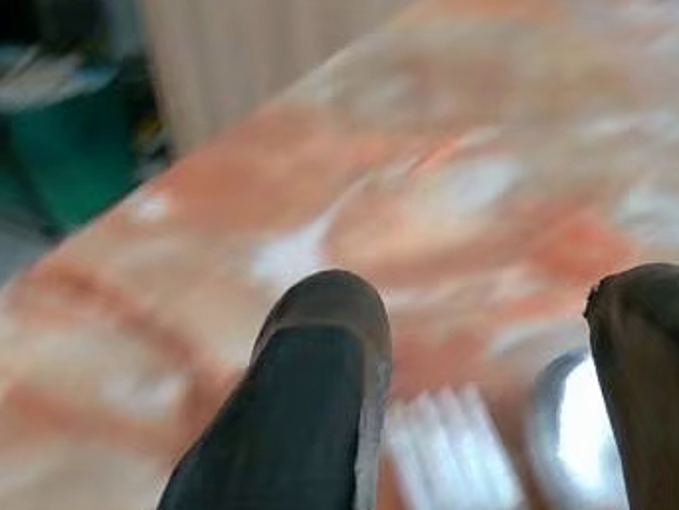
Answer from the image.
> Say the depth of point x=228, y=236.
It's 27.9 centimetres away.
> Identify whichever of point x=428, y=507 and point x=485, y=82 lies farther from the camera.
Point x=485, y=82 is the more distant one.
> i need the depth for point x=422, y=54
Maybe 41.3 centimetres.
